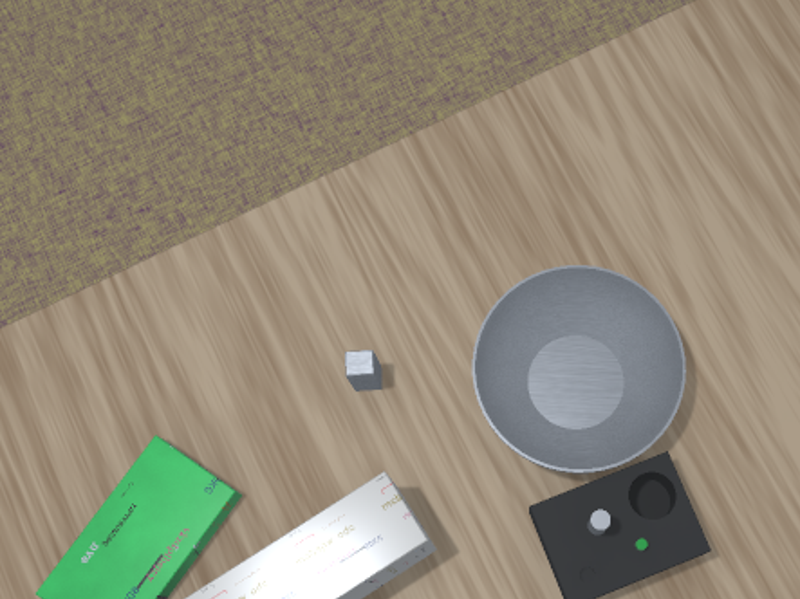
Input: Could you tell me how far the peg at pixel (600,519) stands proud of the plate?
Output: 39 mm.
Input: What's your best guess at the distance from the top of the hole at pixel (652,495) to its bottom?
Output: 37 mm.
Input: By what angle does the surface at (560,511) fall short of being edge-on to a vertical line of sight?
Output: 90°.
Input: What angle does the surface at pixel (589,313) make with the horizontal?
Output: 38°.
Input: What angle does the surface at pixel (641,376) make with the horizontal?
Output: 36°.
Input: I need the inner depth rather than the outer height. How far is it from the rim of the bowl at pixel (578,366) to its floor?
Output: 53 mm.
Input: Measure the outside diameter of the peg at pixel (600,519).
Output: 14 mm.
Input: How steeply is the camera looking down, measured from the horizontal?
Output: 72°.
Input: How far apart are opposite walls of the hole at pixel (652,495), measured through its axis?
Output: 35 mm.
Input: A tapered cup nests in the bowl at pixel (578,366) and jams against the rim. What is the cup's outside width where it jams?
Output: 156 mm.
